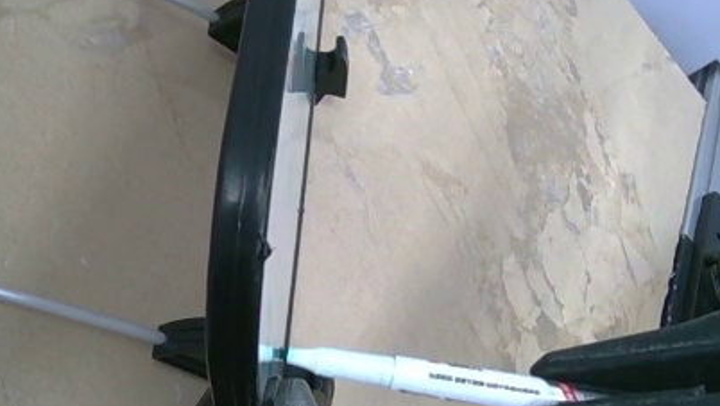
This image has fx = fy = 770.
Please report the distance between the lens and the spot at pixel <210, 151>. (in mm) Reply in plain English. -> The camera is 334 mm from the spot at pixel <210, 151>.
Please report the distance between the lens and the spot at pixel <4, 122>. (in mm) Reply in plain English. -> The camera is 277 mm from the spot at pixel <4, 122>.
Please report the distance between the lens and the spot at pixel <638, 152>. (in mm) Reply in plain English. -> The camera is 606 mm from the spot at pixel <638, 152>.
Please report the distance between the lens and the spot at pixel <593, 390>. (in mm) Reply in plain English. -> The camera is 212 mm from the spot at pixel <593, 390>.
